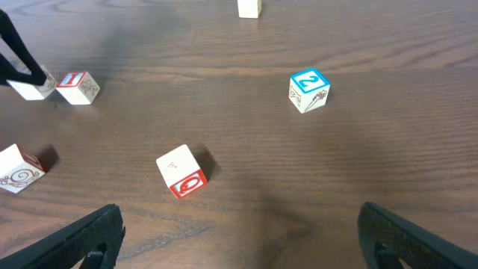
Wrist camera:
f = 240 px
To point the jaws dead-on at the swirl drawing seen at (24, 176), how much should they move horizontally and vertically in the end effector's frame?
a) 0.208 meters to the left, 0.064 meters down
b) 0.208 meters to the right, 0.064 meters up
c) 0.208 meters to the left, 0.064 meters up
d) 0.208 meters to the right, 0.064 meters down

a

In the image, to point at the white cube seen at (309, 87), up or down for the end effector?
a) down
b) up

b

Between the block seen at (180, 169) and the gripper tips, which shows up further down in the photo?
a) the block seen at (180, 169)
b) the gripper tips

b

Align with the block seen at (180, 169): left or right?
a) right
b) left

b

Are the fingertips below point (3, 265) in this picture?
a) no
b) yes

a

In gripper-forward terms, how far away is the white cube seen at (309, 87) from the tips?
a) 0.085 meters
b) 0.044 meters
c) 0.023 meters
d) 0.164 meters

d

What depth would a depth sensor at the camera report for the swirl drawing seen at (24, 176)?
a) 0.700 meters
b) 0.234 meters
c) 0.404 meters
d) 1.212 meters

b

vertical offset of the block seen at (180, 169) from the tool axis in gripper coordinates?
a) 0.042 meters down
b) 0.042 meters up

a

